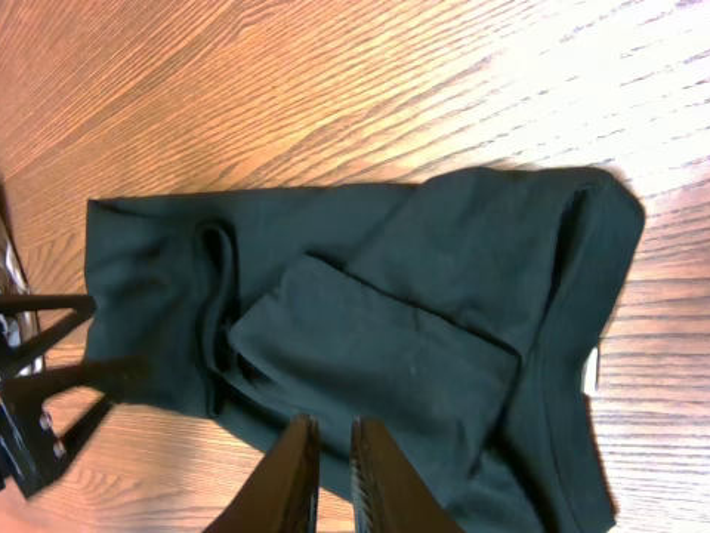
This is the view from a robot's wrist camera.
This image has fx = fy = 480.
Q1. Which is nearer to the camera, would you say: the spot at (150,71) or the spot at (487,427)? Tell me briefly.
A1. The spot at (487,427).

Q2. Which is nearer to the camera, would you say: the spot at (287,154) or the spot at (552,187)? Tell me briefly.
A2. The spot at (552,187).

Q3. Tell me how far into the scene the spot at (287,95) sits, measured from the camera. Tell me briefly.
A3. Its depth is about 31.5 cm.

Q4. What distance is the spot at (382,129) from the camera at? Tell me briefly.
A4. It's roughly 28.5 cm from the lens.

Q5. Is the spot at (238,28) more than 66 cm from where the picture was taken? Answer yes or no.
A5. No.

